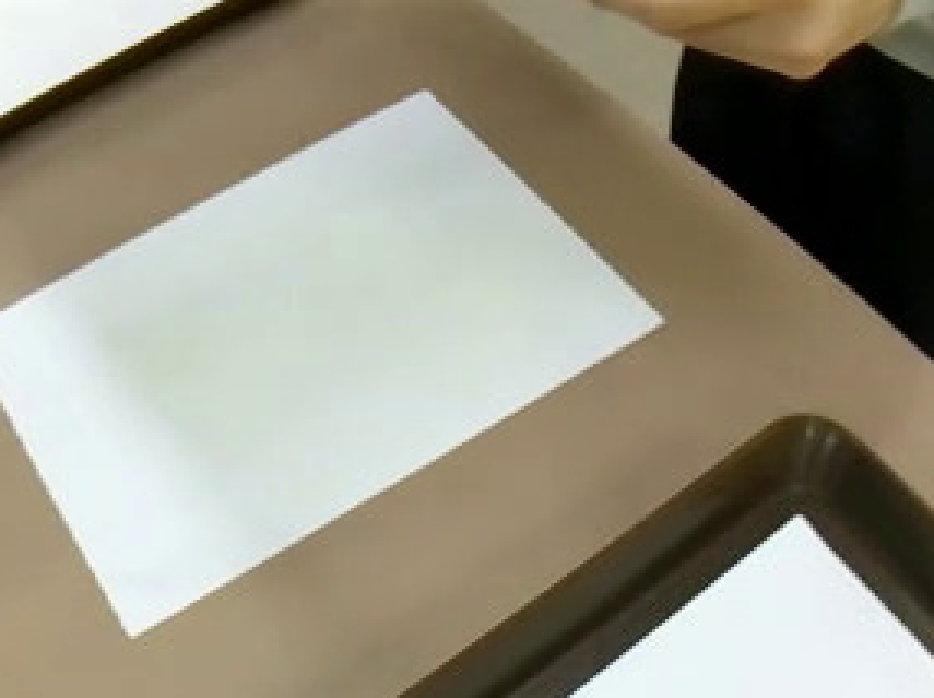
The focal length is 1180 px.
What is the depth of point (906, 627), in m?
0.461
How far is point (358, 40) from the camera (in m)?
0.685
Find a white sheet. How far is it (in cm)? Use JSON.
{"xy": [342, 319], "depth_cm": 58.1}
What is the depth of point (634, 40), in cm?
195.7
